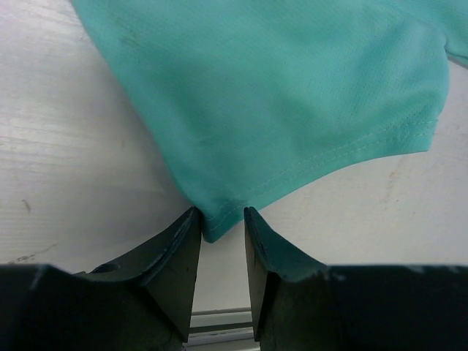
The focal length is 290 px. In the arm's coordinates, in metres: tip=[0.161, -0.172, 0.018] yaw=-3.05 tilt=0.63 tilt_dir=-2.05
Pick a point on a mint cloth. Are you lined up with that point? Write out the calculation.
Mint cloth: pixel (260, 96)
Going straight down, the gripper lands at: (222, 208)
Error right in the picture: about 0.019 m
Error up in the picture: about 0.055 m
Picture right, in the arm's axes = (cos(yaw), sin(yaw)) = (cos(-3.05), sin(-3.05)) = (-0.996, -0.091)
Picture up, in the arm's axes = (-sin(yaw), cos(yaw)) = (0.091, -0.996)
Move = error right * picture right + error up * picture up = 0.019 * (-0.996, -0.091) + 0.055 * (0.091, -0.996) = (-0.014, -0.057) m
Goal = tip + move = (0.161, -0.172) + (-0.014, -0.057) = (0.147, -0.229) m
Length of the move = sqrt((-0.014)^2 + (-0.057)^2) = 0.059 m
Lined up (within 0.02 m)? 0.059 >= 0.02, so no
